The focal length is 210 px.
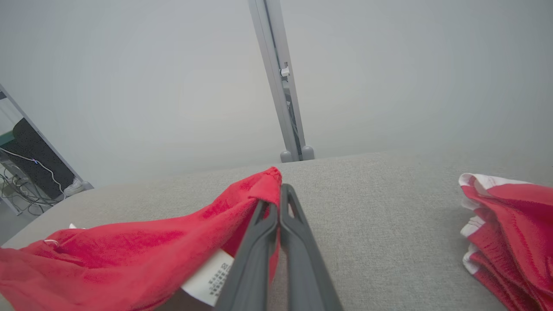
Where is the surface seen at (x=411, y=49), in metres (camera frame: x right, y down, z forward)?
(0.332, -0.301, 0.508)

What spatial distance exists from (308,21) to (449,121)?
0.478 m

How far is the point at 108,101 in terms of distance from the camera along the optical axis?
714 millimetres

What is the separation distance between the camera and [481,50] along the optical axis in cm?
48.0

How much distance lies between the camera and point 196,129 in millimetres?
731

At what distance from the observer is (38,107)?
76.4cm

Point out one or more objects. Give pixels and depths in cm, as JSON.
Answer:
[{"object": "garment", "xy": [130, 255], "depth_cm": 26.3}]

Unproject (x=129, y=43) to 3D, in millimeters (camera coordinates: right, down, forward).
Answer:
(-417, -371, 594)

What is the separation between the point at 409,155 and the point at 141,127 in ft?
2.707

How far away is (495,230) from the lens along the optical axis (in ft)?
0.548

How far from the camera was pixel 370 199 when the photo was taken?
0.284 metres

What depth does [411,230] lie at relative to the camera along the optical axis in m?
0.232

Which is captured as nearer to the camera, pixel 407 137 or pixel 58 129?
pixel 407 137

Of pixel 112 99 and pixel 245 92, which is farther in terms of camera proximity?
pixel 112 99

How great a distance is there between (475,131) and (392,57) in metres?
0.338

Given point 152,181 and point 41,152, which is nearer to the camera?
point 152,181

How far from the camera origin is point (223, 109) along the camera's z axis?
0.673m

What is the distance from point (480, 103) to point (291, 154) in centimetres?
54.5
